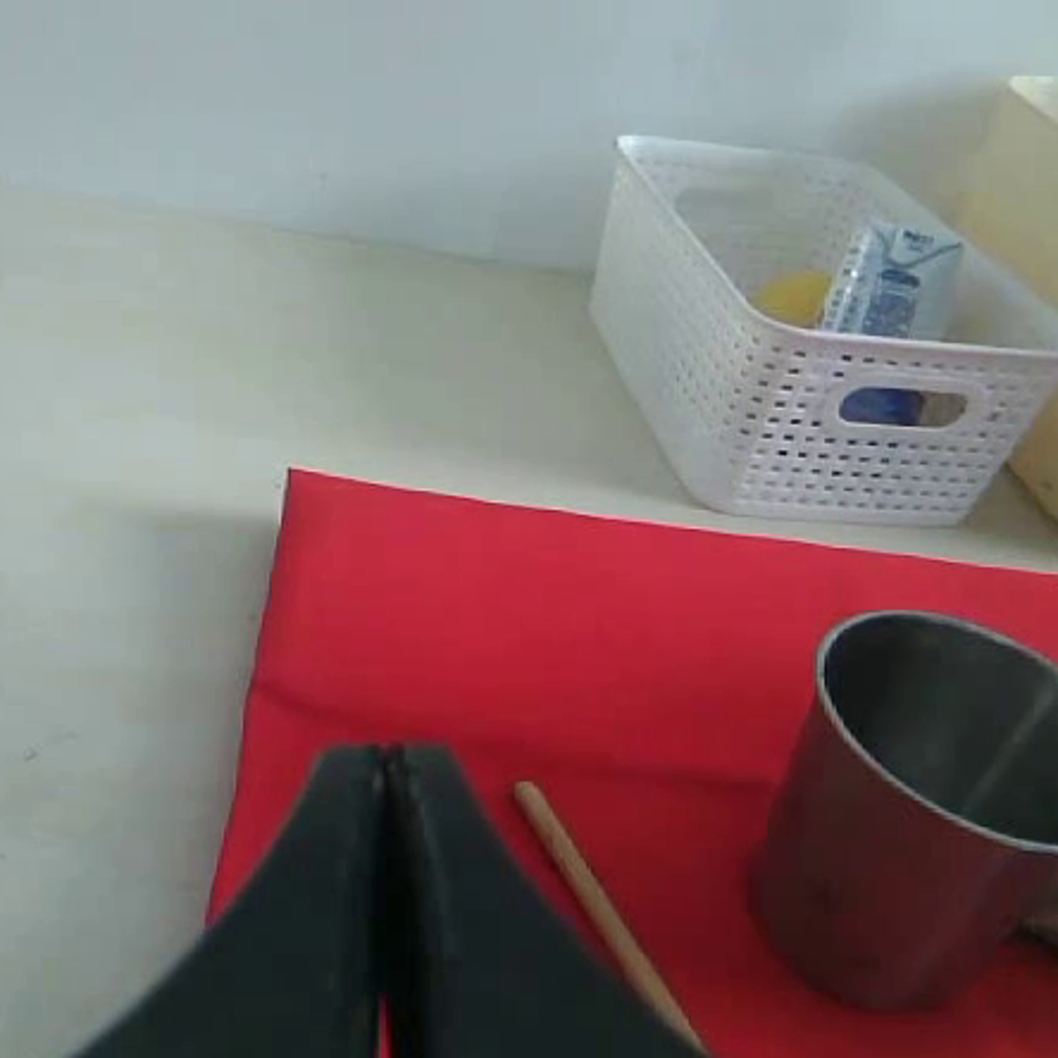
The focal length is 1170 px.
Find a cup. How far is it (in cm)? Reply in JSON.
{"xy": [961, 768], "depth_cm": 31.9}
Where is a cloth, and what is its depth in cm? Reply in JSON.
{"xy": [620, 666], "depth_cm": 38.8}
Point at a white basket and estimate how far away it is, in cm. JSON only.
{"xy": [744, 391], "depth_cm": 45.6}
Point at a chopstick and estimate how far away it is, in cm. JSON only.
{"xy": [554, 835], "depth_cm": 32.9}
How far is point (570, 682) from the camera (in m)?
0.379
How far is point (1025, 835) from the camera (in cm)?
30.3
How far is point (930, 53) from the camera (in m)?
0.600
